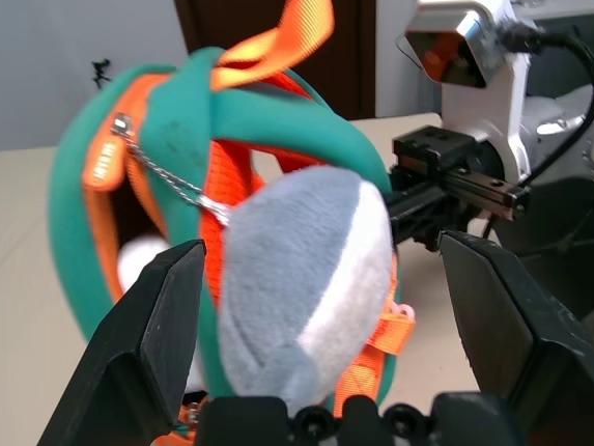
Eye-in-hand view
The estimated depth of the grey plush charm at (309,278) from the camera is twelve centimetres.
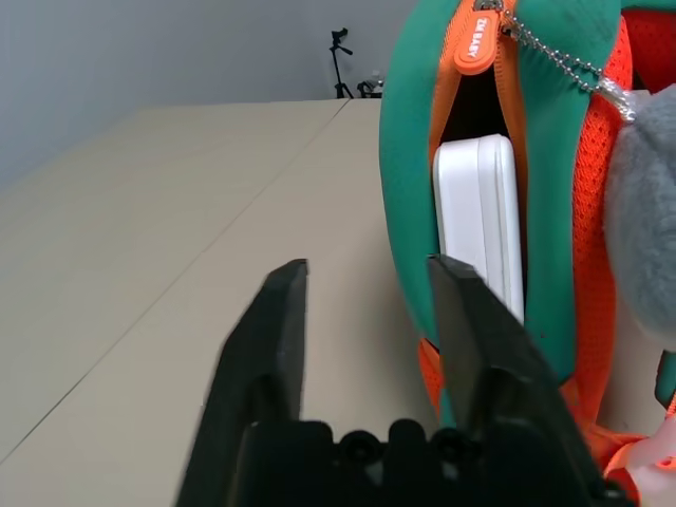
The estimated depth of point (431,111) from the camera is sixteen centimetres.
